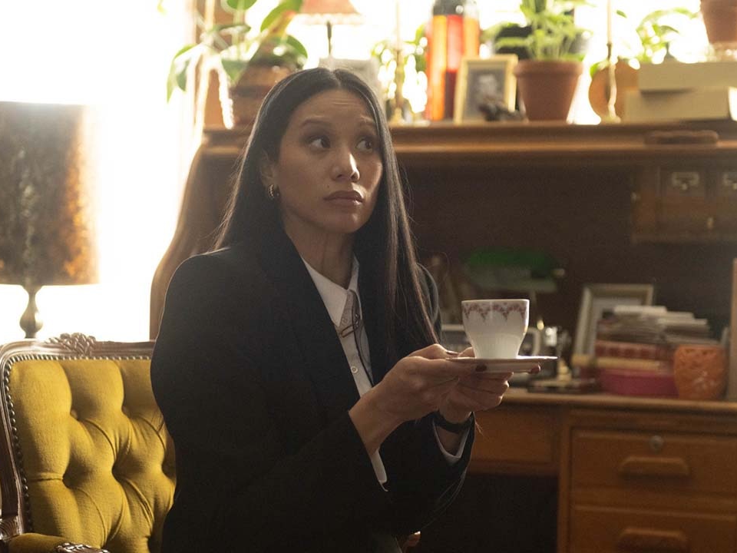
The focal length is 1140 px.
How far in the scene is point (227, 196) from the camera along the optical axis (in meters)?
2.94

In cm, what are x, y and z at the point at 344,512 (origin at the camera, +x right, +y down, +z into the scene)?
(-3, 31, 150)

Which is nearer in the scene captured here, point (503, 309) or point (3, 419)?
point (503, 309)

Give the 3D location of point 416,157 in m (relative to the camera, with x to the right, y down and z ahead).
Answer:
(0.12, -0.29, 2.76)

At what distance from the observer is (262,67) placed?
112 inches

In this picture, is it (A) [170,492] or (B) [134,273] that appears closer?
(A) [170,492]

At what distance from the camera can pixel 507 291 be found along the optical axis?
9.76 ft

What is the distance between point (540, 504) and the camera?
315 cm

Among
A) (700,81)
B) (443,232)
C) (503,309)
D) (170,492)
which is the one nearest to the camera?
(503,309)

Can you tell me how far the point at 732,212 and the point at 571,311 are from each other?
0.53 m

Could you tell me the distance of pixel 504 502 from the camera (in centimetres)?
317

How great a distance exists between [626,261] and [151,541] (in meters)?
1.50

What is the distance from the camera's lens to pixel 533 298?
2.96 m

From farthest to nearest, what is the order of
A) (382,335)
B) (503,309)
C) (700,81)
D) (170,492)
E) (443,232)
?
(443,232) > (700,81) > (170,492) > (382,335) > (503,309)

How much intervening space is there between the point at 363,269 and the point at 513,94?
1.23 metres

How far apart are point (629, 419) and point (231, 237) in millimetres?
1109

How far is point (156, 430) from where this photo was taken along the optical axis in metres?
2.12

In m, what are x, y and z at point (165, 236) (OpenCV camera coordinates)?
(-0.62, -0.12, 3.46)

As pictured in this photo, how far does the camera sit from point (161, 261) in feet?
9.05

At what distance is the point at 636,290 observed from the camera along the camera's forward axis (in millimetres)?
2897

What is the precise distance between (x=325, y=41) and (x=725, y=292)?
1.37 m

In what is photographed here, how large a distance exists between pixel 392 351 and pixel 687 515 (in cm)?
98

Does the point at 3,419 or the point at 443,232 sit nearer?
the point at 3,419
